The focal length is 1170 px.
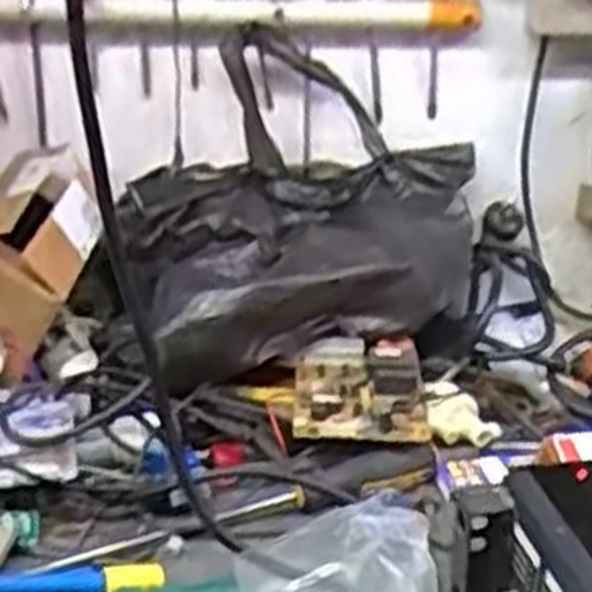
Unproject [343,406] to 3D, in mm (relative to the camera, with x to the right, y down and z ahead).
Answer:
(34, 80, 849)

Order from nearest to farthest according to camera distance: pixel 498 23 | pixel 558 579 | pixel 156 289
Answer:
pixel 558 579
pixel 156 289
pixel 498 23

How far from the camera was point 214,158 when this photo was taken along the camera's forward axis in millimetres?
989

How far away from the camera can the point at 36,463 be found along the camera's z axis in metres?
0.743

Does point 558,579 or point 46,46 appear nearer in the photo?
point 558,579

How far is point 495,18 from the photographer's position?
0.963 meters

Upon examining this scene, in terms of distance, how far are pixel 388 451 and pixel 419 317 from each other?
0.135 m

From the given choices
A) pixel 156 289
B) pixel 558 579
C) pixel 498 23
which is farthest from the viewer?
pixel 498 23

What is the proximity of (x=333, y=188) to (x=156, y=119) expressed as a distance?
0.151 m

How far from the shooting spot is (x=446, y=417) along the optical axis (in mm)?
865

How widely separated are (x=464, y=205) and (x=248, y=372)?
0.809ft

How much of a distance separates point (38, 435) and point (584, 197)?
1.742 ft

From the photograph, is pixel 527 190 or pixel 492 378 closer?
pixel 492 378

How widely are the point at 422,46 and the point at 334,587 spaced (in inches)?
20.59

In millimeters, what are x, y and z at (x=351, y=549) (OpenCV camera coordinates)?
(28, 131, 599)

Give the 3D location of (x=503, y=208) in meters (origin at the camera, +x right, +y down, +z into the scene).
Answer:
(0.183, -0.077, 1.026)

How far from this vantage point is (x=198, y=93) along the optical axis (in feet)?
3.107

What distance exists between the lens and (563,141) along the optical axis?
1.042 meters

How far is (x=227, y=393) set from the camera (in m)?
0.865

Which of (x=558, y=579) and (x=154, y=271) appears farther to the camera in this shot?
(x=154, y=271)

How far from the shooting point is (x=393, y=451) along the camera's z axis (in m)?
0.825

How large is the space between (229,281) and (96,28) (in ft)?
0.658

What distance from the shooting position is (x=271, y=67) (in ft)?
3.108
